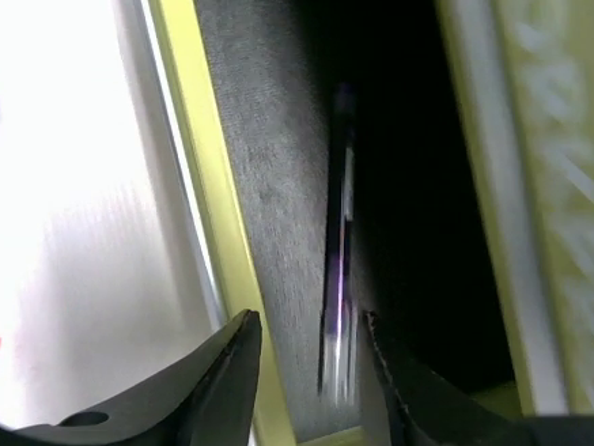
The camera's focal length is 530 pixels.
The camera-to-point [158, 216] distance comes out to 255 millimetres.
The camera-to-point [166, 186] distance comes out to 255 millimetres.
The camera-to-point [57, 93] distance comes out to 248 millimetres.
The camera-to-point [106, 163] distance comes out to 251 millimetres.
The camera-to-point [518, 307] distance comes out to 141 millimetres.
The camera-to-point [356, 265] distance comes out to 257 millimetres.
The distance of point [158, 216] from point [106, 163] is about 33 millimetres.
